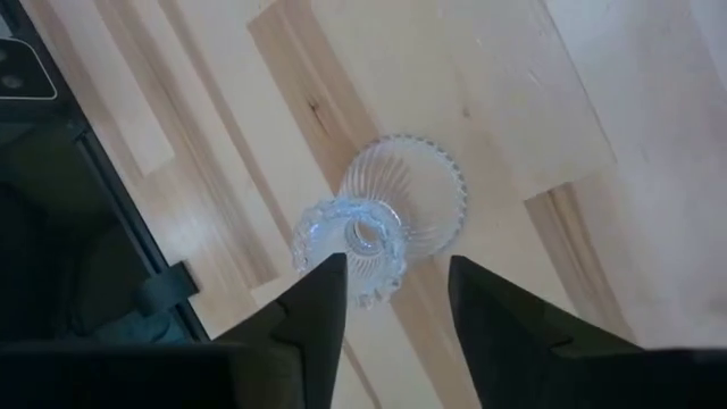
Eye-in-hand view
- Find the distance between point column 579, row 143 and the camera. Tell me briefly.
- From the lens, point column 579, row 143 is about 16 centimetres away.
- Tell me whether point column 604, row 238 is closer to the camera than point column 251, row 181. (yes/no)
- yes
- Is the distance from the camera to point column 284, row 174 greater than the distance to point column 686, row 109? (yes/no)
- yes
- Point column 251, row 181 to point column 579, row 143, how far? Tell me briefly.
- Measured in 3D, the distance from point column 251, row 181 to point column 579, row 143 is 17 centimetres.
